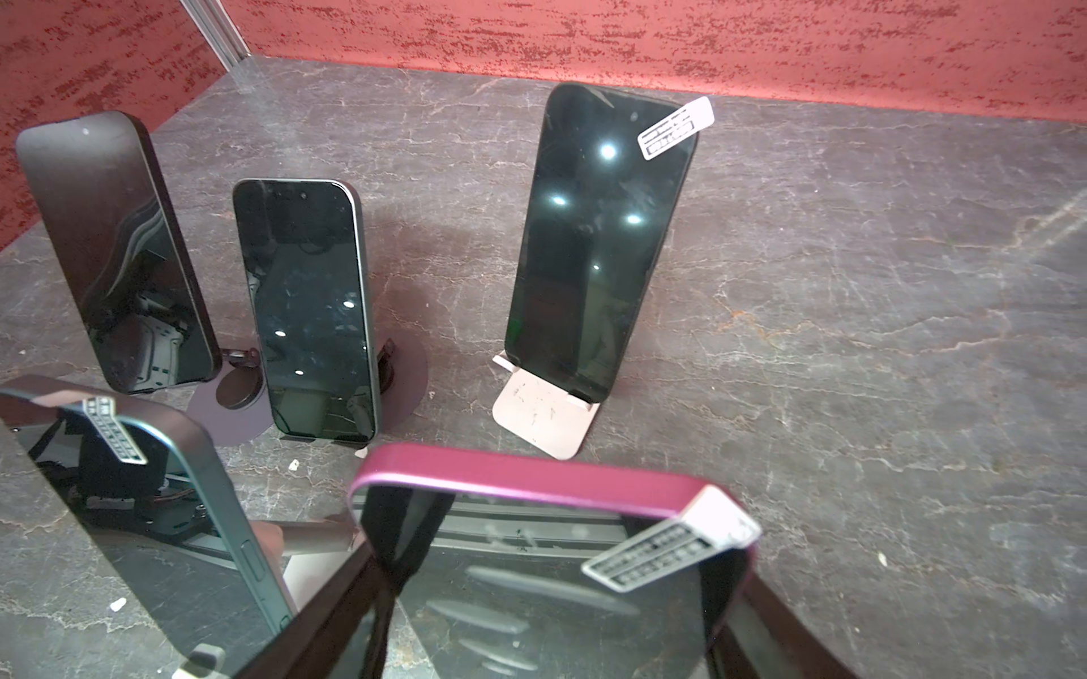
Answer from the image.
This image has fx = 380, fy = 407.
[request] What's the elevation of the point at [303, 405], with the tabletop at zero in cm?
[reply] 5.0cm
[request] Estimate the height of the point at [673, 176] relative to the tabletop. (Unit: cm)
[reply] 14.9cm
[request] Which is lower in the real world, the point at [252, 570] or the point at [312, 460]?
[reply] the point at [312, 460]
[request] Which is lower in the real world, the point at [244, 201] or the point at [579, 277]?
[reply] the point at [579, 277]
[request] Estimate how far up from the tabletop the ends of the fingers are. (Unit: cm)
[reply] 15.3cm
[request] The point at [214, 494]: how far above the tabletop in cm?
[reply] 15.4cm
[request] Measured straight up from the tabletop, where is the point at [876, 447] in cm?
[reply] 0.0cm
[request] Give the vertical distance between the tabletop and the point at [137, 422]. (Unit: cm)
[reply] 17.5cm
